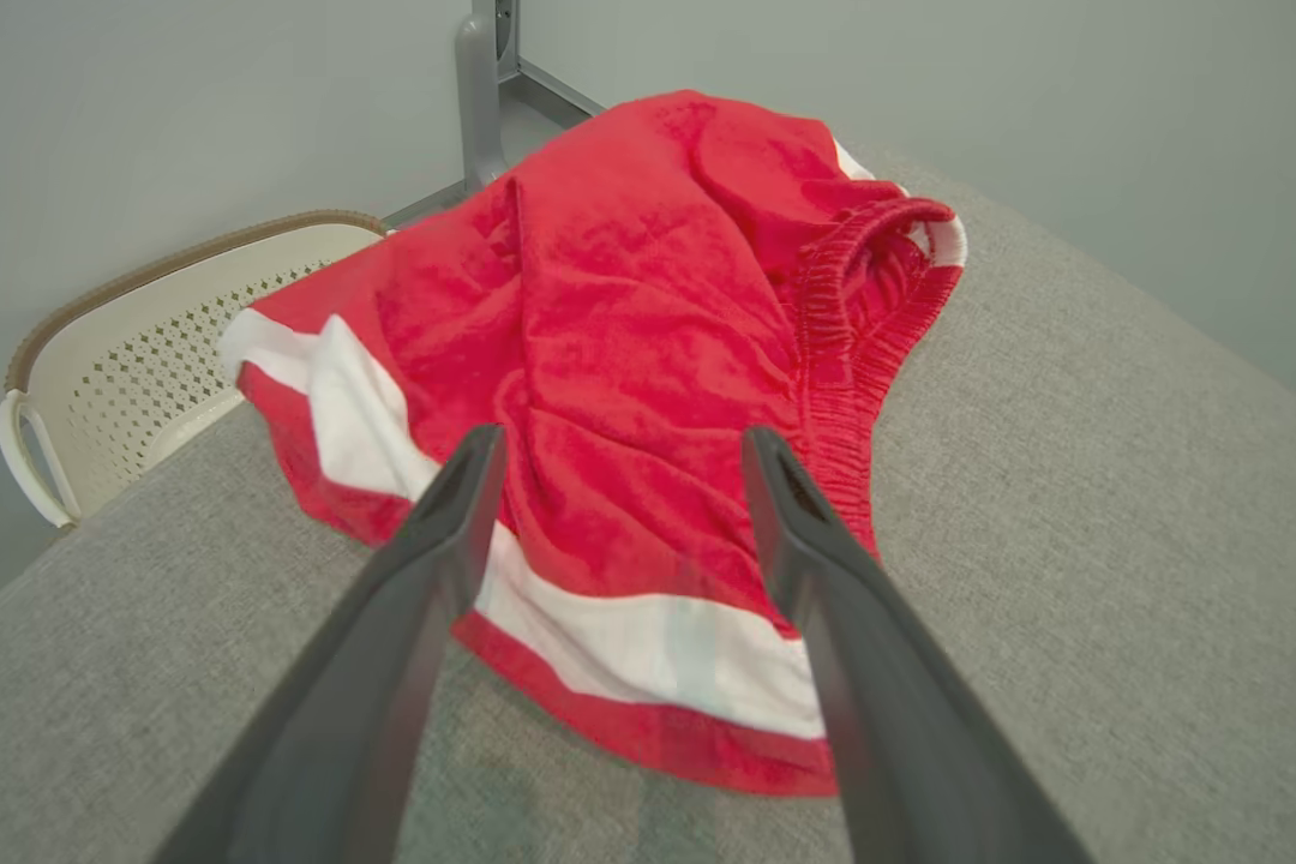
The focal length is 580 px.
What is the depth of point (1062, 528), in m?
0.181
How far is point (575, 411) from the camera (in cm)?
15.7
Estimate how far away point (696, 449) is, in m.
0.153
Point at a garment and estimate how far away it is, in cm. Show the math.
Pixel: (682, 289)
Endpoints: (233, 323), (867, 478)
Span in pixels = √((867 − 233)² + (478 − 323)²) = 653 px
Physical span ≈ 19.3 cm
Depth = focal length × physical span ÷ span in pixels = 580 × 19.3 ÷ 653 = 17.1 cm
